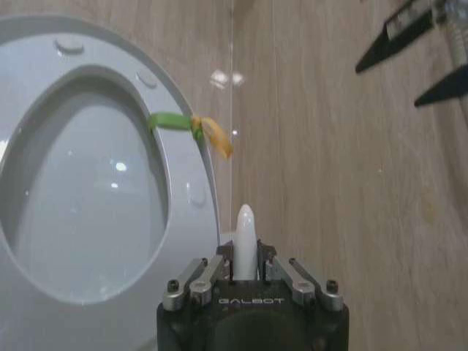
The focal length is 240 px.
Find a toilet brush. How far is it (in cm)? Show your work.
Position in the image: (244, 248)
Endpoints: (233, 242), (257, 242)
Apparent span = 257 - 233 = 24 px
True span ≈ 1.9 cm
Depth = focal length * true span / apparent span = 240 * 1.9 / 24 = 19.0 cm
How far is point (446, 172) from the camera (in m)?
0.41
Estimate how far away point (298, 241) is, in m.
0.64
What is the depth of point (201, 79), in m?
0.95
